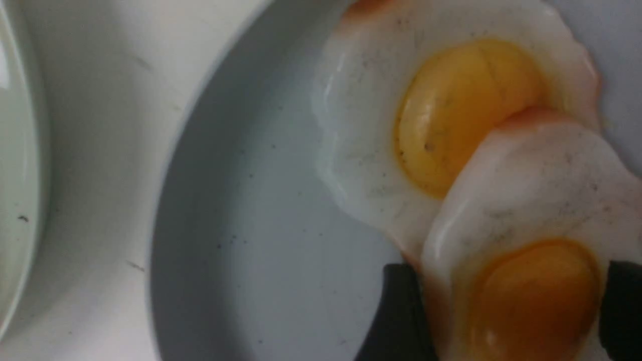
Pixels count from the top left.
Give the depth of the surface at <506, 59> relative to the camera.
Its depth is about 10.8 centimetres.

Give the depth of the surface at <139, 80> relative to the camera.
Its depth is about 11.6 centimetres.

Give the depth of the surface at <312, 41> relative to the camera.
Its depth is about 10.6 centimetres.

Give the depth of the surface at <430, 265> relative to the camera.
Its depth is about 10.8 centimetres.

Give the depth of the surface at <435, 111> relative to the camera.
Its depth is about 11.0 centimetres.

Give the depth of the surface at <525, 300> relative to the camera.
Its depth is about 10.4 centimetres.

